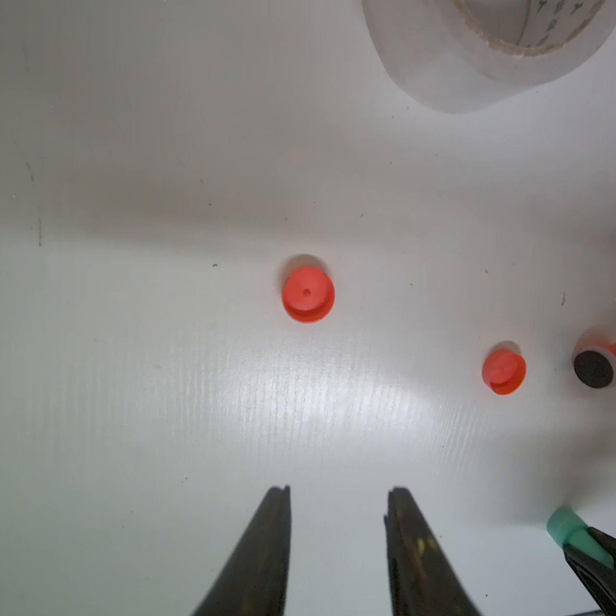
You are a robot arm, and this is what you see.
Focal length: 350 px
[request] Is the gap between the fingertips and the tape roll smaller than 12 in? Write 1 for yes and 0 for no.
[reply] 1
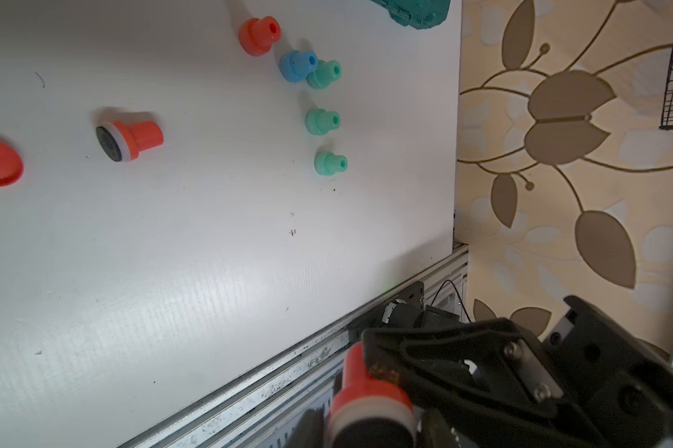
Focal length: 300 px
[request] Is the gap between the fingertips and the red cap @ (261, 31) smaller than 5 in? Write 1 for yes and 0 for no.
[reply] 0
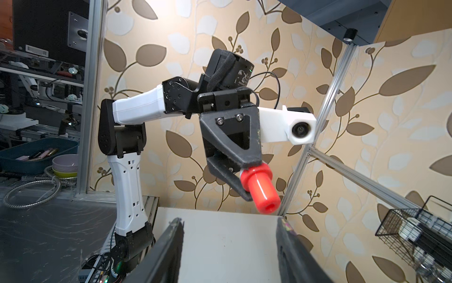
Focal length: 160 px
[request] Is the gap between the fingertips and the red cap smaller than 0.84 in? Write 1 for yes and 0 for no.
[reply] 0
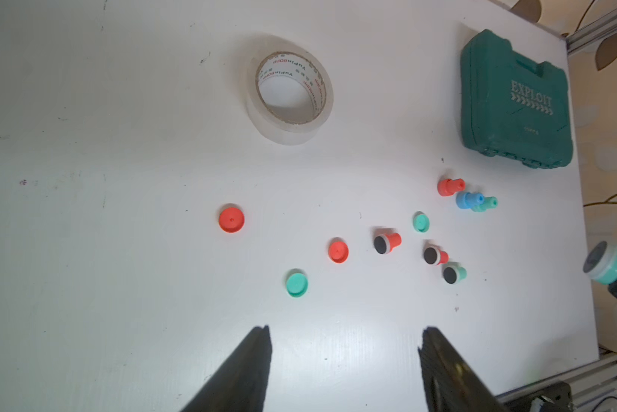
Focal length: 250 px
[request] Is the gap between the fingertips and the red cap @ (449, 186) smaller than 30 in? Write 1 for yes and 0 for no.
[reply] 1
